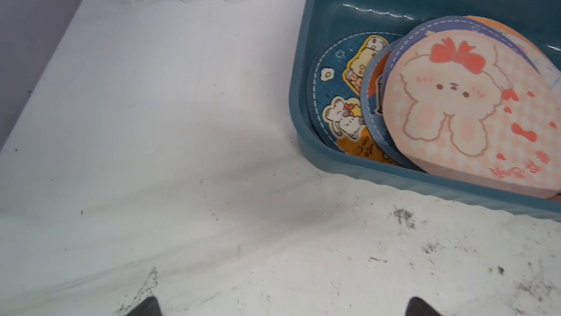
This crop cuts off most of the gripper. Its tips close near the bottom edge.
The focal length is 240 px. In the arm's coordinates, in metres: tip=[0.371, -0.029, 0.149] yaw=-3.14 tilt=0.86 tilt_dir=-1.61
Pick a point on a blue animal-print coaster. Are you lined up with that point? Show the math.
Blue animal-print coaster: pixel (339, 83)
Where the gripper would land if lowered straight down: (281, 294)
Error right in the picture ≈ 0.063 m
Error up in the picture ≈ 0.204 m
Picture right, in the arm's axes = (cos(yaw), sin(yaw)) = (cos(-3.14), sin(-3.14)) = (-1.000, -0.002)
Picture up, in the arm's axes = (-sin(yaw), cos(yaw)) = (0.002, -1.000)
Move = error right · picture right + error up · picture up = 0.063 · (-1.000, -0.002) + 0.204 · (0.002, -1.000) = (-0.063, -0.204) m
Target = tip + move = (0.371, -0.029) + (-0.063, -0.204) = (0.308, -0.233) m
Distance to move = √((-0.063)² + (-0.204)²) = 0.214 m
Lined up (within 0.02 m)? 0.214 ≥ 0.02, so no
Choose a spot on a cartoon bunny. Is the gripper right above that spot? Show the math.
Cartoon bunny: pixel (470, 111)
Where the gripper would land if lowered straight down: (281, 294)
Error right in the picture ≈ 0.178 m
Error up in the picture ≈ 0.151 m
Picture right, in the arm's axes = (cos(yaw), sin(yaw)) = (cos(-3.14), sin(-3.14)) = (-1.000, -0.002)
Picture up, in the arm's axes = (-sin(yaw), cos(yaw)) = (0.002, -1.000)
Move = error right · picture right + error up · picture up = 0.178 · (-1.000, -0.002) + 0.151 · (0.002, -1.000) = (-0.178, -0.151) m
Target = tip + move = (0.371, -0.029) + (-0.178, -0.151) = (0.193, -0.180) m
Distance to move = √((-0.178)² + (-0.151)²) = 0.233 m
Lined up (within 0.02 m)? 0.233 ≥ 0.02, so no
